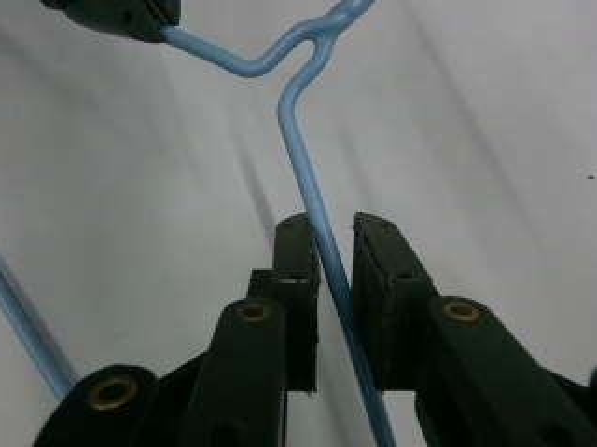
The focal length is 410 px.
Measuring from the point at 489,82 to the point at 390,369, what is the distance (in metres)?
0.127

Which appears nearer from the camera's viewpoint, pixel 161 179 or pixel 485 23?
pixel 161 179

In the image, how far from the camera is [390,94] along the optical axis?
0.492ft

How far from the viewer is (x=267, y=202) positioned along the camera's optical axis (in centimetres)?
13.5

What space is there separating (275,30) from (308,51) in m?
0.016

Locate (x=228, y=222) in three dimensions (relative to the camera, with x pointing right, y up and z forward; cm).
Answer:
(-2.3, 0.0, 13.2)

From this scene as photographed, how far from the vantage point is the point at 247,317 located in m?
0.064

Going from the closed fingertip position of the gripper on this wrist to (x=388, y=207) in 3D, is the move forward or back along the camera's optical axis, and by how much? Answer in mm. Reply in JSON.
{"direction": "forward", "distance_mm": 24}

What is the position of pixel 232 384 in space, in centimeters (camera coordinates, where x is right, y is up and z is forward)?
(-0.8, -2.0, 5.1)

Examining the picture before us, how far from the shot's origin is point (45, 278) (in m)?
0.124

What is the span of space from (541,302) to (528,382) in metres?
0.094

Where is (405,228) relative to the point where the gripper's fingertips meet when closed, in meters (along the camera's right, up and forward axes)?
(0.027, 0.005, 0.023)

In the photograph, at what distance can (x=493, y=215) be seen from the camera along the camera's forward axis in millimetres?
138

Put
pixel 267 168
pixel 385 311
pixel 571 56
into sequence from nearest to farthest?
pixel 385 311 < pixel 267 168 < pixel 571 56

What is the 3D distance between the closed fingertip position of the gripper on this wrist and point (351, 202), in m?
0.029

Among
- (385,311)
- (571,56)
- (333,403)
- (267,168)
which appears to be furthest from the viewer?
(571,56)

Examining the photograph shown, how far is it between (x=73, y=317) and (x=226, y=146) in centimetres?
7.2

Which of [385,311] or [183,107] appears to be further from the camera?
[183,107]

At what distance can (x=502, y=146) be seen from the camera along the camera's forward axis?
0.479ft

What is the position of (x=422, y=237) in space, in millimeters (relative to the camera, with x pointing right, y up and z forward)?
(41, -5, 134)

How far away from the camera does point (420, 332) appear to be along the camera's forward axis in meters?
0.070

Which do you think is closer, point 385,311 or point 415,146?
point 385,311

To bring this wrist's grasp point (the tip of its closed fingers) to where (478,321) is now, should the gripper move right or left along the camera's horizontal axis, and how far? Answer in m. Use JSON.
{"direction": "right", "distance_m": 0.019}

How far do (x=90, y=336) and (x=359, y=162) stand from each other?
101mm

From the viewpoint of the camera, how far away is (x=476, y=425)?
4.9 centimetres

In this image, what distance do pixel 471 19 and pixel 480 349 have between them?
15.2cm

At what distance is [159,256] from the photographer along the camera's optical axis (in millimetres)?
128
